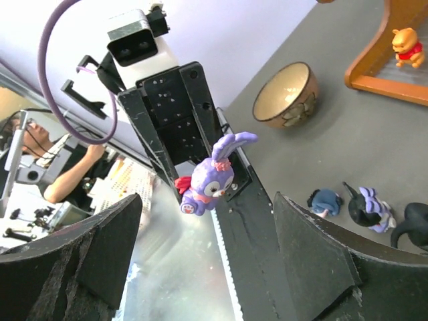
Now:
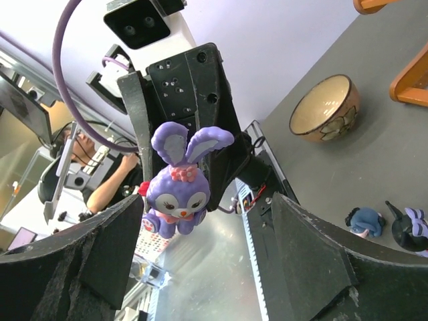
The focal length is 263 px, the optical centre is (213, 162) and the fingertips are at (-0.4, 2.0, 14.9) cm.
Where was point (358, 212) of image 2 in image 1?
[318, 193]
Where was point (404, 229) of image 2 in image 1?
[359, 206]
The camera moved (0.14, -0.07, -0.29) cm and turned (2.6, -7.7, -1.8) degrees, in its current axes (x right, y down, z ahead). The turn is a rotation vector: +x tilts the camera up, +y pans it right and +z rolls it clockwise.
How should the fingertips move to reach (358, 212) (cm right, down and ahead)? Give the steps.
Same point in image 1: (318, 193)
Lens distortion: small
Without the rotation = (318, 193) rotated by (-2.6, 7.7, 1.8) degrees = (361, 212)
Disparity in x = 361 − 358 = 3 px, too small to triangulate
Depth ≈ 31.2 cm
Right of the camera = (x − centre x) × depth ÷ focal length = (358 − 213) × 31.2 ÷ 263 = 17.2 cm
Down from the camera = (y − centre y) × depth ÷ focal length = (212 − 162) × 31.2 ÷ 263 = 5.9 cm
Offset = (right, down, depth) − fingertips = (17.2, 5.9, 31.2) − (-0.4, 2.0, 14.9) = (17.6, 3.9, 16.3) cm
Between the fingers? no
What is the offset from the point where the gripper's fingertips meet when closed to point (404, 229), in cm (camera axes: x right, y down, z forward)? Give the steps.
Same point in image 1: (359, 206)
Lens distortion: small
Without the rotation = (359, 206) rotated by (-2.6, 7.7, 1.8) degrees = (409, 229)
Disparity in x = 409 − 404 = 5 px, too small to triangulate
Depth ≈ 24.6 cm
Right of the camera ≈ 18.1 cm
Down from the camera ≈ 6.3 cm
Offset = (right, down, depth) − fingertips = (18.1, 6.3, 24.6) − (-0.4, 2.0, 14.9) = (18.5, 4.3, 9.7) cm
Between the fingers? no
